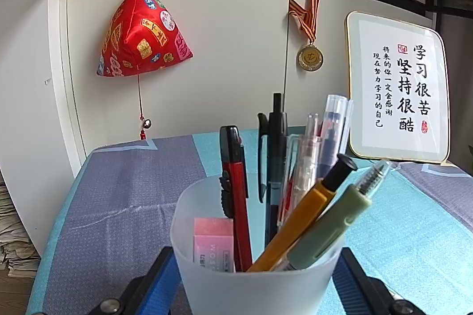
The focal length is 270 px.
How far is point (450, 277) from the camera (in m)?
0.191
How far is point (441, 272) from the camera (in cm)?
19.8
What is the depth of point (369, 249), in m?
0.227
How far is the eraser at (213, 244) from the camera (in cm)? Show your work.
Physical span ≈ 1.9 cm
Opposite edges: (193, 244), (233, 244)
Apparent span = 233 - 193 = 40 px
Depth = focal length × physical span / apparent span = 270 × 1.9 / 40 = 12.8 cm
